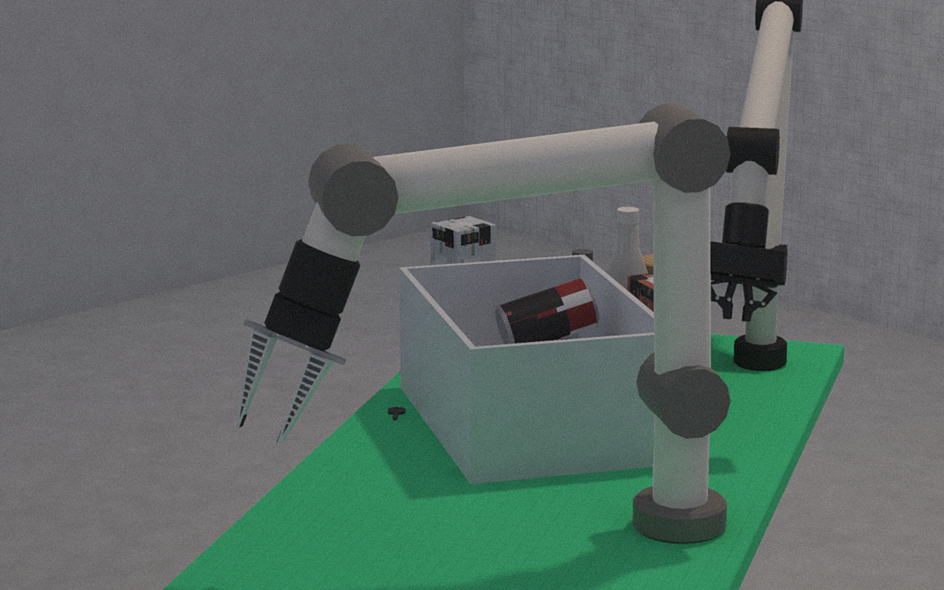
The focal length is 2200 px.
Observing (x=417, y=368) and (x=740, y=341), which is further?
(x=740, y=341)

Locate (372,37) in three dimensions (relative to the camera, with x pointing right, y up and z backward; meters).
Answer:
(-0.279, 0.723, -6.177)

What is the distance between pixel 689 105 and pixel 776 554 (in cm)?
199.7

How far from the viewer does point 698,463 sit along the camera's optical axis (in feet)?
8.074

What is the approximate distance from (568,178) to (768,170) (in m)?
0.436

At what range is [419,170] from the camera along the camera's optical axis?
91.22 inches

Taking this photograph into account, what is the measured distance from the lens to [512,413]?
263.2 centimetres

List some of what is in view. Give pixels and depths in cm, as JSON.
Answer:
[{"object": "key", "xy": [396, 411], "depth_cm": 289.0}]

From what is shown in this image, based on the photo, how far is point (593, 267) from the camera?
2949 millimetres

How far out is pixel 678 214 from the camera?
2.375 meters

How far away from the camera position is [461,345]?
8.658 ft

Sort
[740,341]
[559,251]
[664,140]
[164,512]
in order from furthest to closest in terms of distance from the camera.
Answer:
1. [559,251]
2. [164,512]
3. [740,341]
4. [664,140]

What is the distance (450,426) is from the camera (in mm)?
2722

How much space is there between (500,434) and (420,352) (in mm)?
262

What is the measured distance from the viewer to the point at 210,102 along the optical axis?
5.822 metres

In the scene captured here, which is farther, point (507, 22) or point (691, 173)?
point (507, 22)

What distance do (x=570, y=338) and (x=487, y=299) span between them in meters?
0.136

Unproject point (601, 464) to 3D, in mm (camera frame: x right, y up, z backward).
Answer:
(158, -207, -2680)
